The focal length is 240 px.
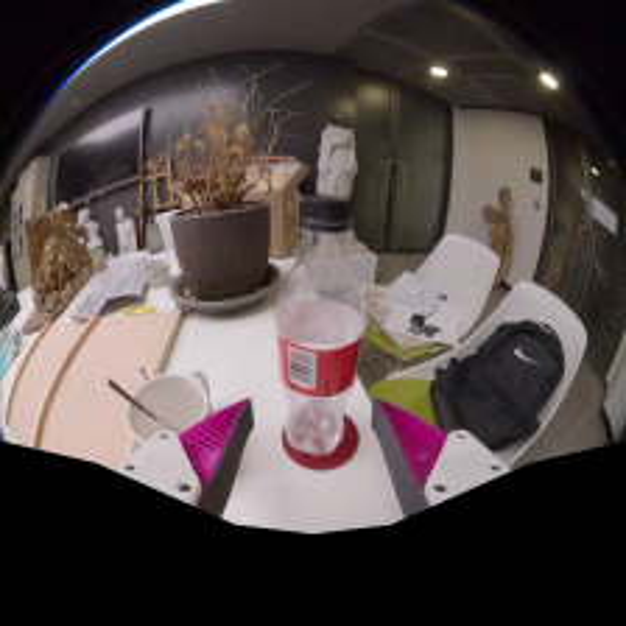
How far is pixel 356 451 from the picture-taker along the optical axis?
9.39 inches

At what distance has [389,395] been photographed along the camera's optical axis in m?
0.653

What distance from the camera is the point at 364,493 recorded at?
0.194 meters

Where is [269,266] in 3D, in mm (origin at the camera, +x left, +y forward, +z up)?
(111, 590, 111)

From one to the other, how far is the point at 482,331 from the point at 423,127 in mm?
3224

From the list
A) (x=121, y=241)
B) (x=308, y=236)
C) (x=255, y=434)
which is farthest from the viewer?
(x=121, y=241)

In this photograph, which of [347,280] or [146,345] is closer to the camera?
[347,280]

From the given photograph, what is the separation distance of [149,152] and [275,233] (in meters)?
2.280

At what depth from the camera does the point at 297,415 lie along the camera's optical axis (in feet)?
0.624

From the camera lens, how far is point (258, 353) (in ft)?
1.252

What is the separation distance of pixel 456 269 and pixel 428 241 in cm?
276.2

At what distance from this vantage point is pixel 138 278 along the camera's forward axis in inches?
23.73

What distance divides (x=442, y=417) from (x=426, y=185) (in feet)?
10.980

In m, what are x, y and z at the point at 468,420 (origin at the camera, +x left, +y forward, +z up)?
(-0.395, 0.488, -0.280)

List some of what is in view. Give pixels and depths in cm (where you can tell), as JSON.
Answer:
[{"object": "black backpack", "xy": [504, 378], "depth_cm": 46.7}, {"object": "clear plastic bottle", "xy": [322, 322]}, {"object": "white chair", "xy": [574, 322]}, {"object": "small red coaster", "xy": [319, 462], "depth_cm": 22.5}, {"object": "white table", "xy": [280, 490], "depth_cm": 19.7}, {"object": "white cup", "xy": [169, 403], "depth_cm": 21.8}]

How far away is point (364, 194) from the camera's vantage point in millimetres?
2768

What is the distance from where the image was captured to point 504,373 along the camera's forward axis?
1.560 ft

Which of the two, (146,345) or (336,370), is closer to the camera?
(336,370)
